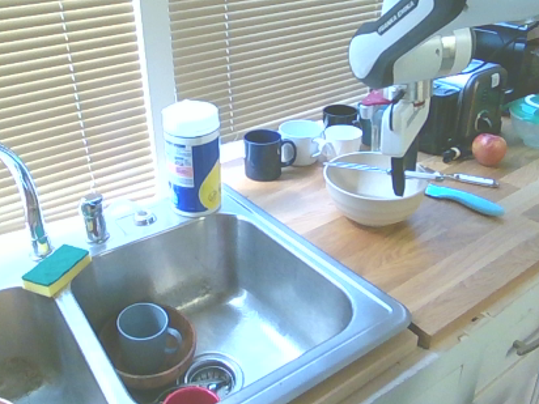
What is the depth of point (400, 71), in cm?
72.8
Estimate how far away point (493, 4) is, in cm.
54.7
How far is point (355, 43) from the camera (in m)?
0.747
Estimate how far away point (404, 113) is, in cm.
82.4
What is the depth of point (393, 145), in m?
0.828
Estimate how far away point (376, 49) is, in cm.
70.6
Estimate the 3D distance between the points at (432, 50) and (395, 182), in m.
0.267
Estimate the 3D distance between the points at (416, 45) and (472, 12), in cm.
9.2
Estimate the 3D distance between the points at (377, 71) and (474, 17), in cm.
16.6
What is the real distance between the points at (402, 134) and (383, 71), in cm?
14.9
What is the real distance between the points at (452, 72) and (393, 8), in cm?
16.4
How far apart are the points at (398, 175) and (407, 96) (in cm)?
14.1
